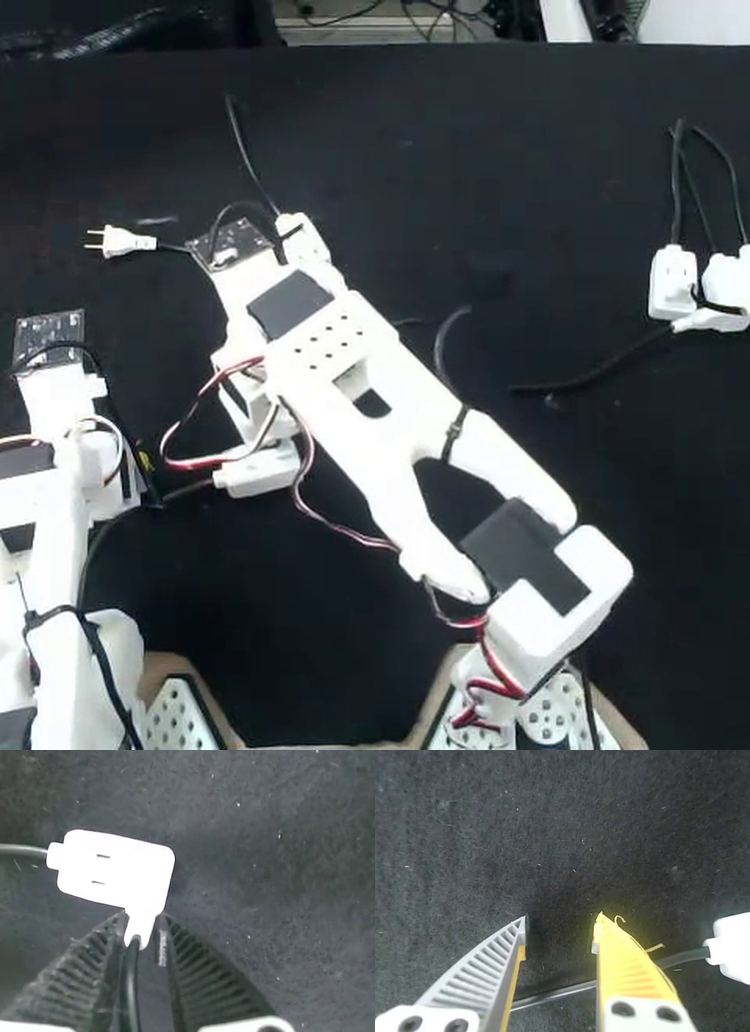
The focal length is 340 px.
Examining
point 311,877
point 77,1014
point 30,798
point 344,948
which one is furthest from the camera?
point 344,948

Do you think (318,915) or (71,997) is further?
(318,915)

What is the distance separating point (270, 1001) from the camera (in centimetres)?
20.7

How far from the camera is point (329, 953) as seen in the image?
190mm

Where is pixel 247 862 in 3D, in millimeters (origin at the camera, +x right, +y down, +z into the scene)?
(29, -14, 164)

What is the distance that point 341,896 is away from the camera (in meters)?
0.173

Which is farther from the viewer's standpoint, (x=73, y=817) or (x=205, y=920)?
(x=205, y=920)

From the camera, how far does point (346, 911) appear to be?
0.177 metres

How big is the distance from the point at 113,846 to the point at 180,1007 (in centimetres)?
8.2

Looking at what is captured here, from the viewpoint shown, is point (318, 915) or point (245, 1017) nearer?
point (245, 1017)

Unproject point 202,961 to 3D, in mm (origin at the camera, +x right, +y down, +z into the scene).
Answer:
(5, 21, 105)

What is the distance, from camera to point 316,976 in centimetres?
19.7

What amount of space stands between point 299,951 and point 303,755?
101mm

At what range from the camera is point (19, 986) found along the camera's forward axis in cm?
20.2

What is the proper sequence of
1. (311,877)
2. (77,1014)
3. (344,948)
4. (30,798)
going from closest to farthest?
(77,1014) < (30,798) < (311,877) < (344,948)

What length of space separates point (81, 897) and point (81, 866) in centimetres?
2.6

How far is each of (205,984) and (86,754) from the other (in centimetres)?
10.4

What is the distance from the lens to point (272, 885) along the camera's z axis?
0.556 feet

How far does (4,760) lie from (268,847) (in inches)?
4.82

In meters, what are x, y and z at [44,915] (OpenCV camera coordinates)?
(-0.077, 0.013, 0.178)

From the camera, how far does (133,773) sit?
0.467 ft

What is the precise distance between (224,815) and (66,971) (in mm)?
95

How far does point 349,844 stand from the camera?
16.0 centimetres
